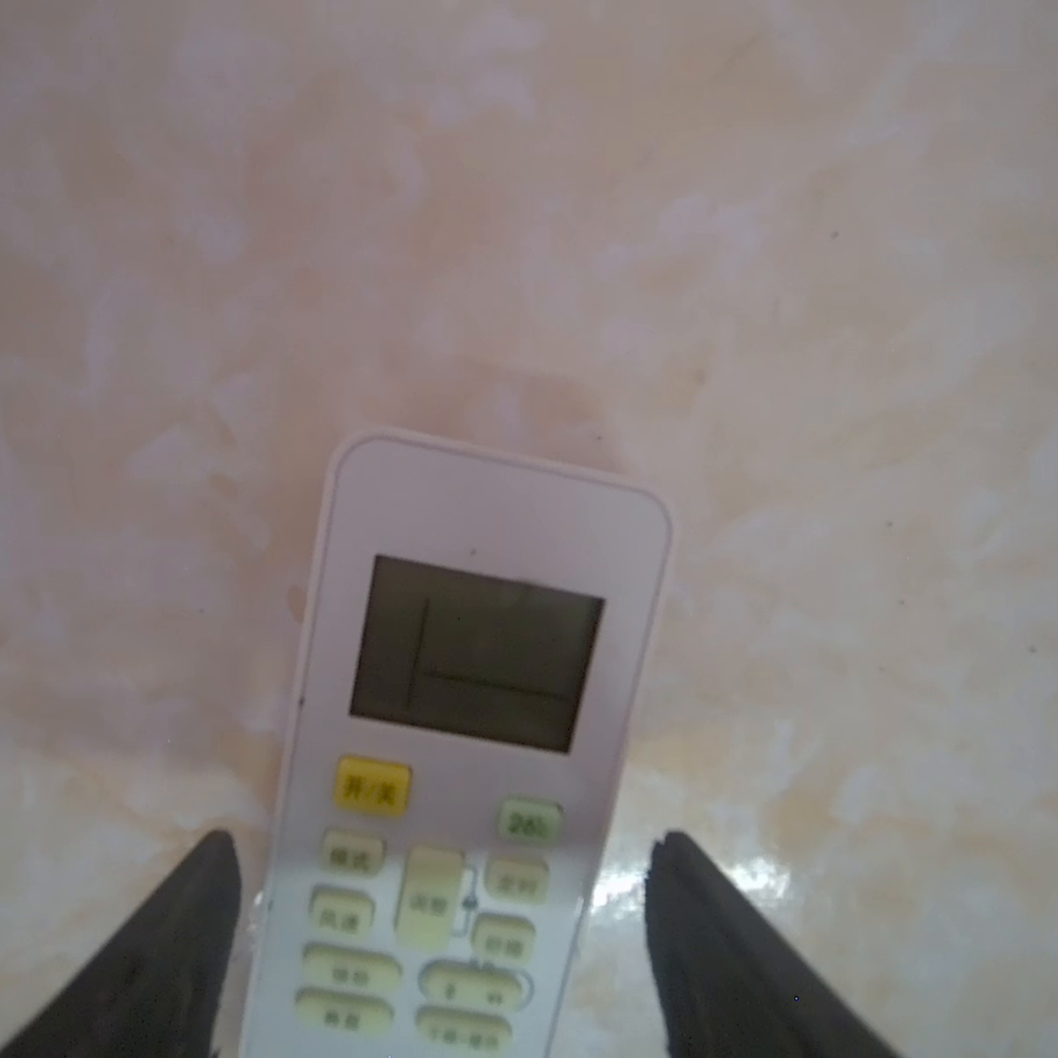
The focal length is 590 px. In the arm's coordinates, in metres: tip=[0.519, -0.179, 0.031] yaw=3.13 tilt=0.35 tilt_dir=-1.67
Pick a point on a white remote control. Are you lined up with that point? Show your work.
White remote control: pixel (470, 733)
Going straight down, the gripper lands at: (435, 861)
Offset right in the image ≈ 0.006 m
Offset up in the image ≈ 0.020 m
Image right, in the arm's axes = (cos(yaw), sin(yaw)) = (cos(3.13), sin(3.13)) = (-1.000, 0.012)
Image up, in the arm's axes = (-sin(yaw), cos(yaw)) = (-0.012, -1.000)
Move = offset right * image right + offset up * image up = 0.006 * (-1.000, 0.012) + 0.020 * (-0.012, -1.000) = (-0.006, -0.020) m
Target = tip + move = (0.519, -0.179) + (-0.006, -0.020) = (0.513, -0.199) m
Length of the move = sqrt((-0.006)^2 + (-0.020)^2) = 0.021 m
Lined up (within 0.02 m)? 0.021 >= 0.02, so no
